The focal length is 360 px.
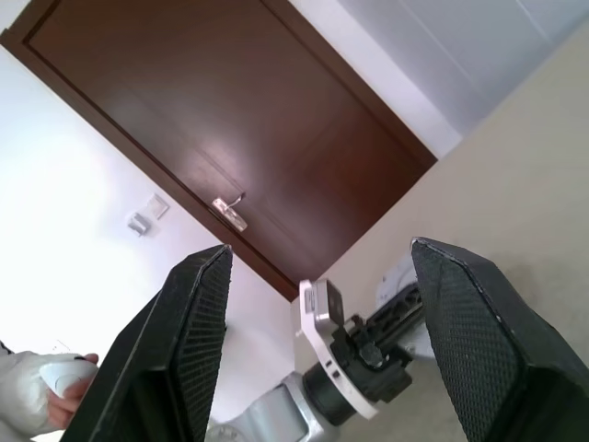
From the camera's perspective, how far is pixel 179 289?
0.071 metres

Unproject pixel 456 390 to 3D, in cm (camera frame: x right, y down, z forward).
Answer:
(3.6, 3.6, 7.7)

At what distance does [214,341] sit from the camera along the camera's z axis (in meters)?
0.080

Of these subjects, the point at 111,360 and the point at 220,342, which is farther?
the point at 220,342

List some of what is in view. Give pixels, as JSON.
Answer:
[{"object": "brown door", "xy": [277, 138]}]

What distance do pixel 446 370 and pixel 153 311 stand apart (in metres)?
0.065

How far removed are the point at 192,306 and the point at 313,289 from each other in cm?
24.5

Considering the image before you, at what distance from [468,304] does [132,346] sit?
0.063 m

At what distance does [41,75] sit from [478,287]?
5.512 ft

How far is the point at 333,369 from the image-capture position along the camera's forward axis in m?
0.259

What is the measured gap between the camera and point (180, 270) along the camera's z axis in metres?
0.077

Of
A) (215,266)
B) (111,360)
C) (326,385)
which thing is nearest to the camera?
(111,360)

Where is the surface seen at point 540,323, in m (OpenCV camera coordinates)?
(0.044, 0.018, 0.062)

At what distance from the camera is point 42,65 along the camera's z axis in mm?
1322

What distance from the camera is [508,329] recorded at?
0.061m

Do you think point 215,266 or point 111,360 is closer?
point 111,360

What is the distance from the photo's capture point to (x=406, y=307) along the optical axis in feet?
0.890

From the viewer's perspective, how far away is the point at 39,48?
51.69 inches
